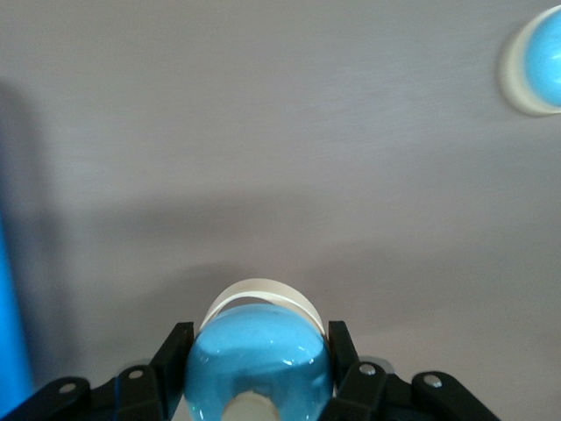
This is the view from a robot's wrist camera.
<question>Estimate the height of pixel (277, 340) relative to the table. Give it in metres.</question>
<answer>Relative to the table, the height of pixel (277, 340) is 0.117 m.</answer>
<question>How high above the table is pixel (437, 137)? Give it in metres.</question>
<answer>Measured up from the table, pixel (437, 137) is at 0.000 m.</answer>
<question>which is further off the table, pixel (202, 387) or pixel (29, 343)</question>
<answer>Of pixel (202, 387) and pixel (29, 343), pixel (202, 387) is higher.</answer>
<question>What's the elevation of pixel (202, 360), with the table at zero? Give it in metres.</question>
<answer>Relative to the table, the height of pixel (202, 360) is 0.116 m.</answer>
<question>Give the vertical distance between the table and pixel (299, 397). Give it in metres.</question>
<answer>Pixel (299, 397) is 0.123 m above the table.</answer>
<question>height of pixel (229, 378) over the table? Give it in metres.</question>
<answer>Measured up from the table, pixel (229, 378) is at 0.122 m.</answer>
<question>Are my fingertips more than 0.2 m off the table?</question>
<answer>No.</answer>
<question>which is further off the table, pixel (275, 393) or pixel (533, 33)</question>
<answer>Of pixel (275, 393) and pixel (533, 33), pixel (275, 393) is higher.</answer>
